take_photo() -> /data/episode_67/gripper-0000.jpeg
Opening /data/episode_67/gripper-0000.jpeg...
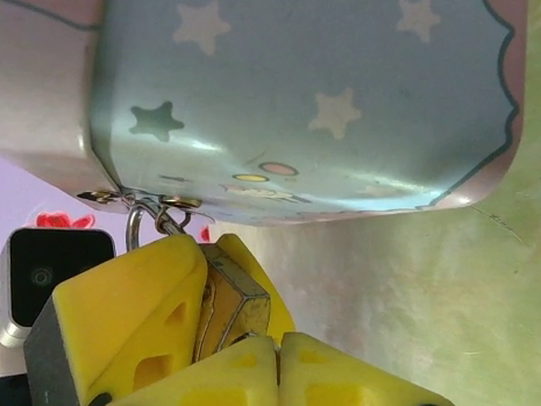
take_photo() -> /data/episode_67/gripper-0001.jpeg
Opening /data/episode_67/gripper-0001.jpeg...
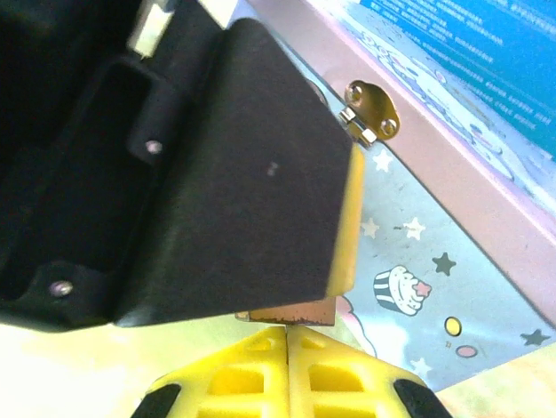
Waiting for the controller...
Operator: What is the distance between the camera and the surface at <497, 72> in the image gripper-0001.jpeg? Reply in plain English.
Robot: The camera's distance to the surface at <497, 72> in the image gripper-0001.jpeg comes out to 0.223 metres.
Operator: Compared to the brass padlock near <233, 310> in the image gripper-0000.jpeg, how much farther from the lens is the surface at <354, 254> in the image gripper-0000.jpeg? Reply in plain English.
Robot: Seen from the camera, the surface at <354, 254> in the image gripper-0000.jpeg lies further off than the brass padlock near <233, 310> in the image gripper-0000.jpeg by about 0.095 metres.
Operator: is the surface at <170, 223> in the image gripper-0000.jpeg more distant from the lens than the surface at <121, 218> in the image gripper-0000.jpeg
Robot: no
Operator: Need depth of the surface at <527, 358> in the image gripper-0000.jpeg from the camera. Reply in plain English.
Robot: The distance from the camera to the surface at <527, 358> in the image gripper-0000.jpeg is 0.109 metres.
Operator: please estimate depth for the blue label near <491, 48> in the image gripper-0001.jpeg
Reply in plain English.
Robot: The blue label near <491, 48> in the image gripper-0001.jpeg has a depth from the camera of 0.217 metres.
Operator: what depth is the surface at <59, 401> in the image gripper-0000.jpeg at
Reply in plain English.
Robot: From the look of it, the surface at <59, 401> in the image gripper-0000.jpeg is 0.104 metres from the camera.
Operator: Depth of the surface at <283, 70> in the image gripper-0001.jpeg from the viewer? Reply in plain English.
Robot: The estimated depth of the surface at <283, 70> in the image gripper-0001.jpeg from the camera is 0.068 metres.
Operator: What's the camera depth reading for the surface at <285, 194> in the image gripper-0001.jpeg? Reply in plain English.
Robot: The estimated depth of the surface at <285, 194> in the image gripper-0001.jpeg from the camera is 0.063 metres.
